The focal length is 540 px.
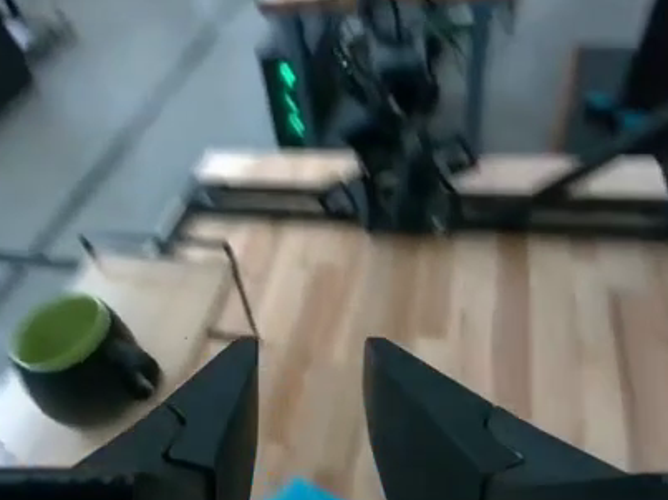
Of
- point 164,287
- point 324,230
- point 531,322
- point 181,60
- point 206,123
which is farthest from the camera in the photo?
point 181,60

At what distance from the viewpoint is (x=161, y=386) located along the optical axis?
1.678 ft

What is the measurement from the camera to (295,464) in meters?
0.60

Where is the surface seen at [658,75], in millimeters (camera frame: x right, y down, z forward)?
(1244, -673, 2248)

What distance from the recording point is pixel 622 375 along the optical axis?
0.66 metres

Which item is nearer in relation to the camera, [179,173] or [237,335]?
[237,335]

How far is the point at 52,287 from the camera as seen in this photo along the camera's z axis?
6.384 feet

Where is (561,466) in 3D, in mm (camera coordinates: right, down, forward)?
(25, 24, 62)

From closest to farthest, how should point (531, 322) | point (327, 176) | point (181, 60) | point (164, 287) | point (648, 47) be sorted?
point (164, 287), point (531, 322), point (327, 176), point (648, 47), point (181, 60)

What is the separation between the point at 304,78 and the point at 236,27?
1.74 m

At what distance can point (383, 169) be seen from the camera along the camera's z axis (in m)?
0.66

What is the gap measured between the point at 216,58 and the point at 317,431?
2.95 m

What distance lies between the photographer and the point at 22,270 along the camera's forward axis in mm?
2023

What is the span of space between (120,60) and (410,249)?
3.11 meters

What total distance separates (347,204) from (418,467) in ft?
2.75

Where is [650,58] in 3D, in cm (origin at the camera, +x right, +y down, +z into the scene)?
(121.1, -73.6, 224.4)

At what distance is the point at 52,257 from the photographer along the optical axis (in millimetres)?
2052

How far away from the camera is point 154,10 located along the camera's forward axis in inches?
150.89

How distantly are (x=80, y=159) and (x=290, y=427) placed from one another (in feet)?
7.70

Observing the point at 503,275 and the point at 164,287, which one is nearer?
the point at 164,287

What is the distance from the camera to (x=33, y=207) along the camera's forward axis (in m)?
2.30

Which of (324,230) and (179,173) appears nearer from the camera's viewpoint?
(324,230)

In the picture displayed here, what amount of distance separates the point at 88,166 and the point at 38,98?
38.39 inches
